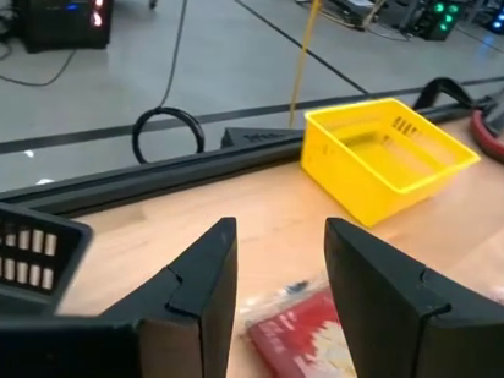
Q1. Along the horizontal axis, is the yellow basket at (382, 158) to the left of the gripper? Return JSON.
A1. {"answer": false}

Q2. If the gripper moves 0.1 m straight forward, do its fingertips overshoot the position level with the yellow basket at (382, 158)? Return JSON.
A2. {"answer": false}

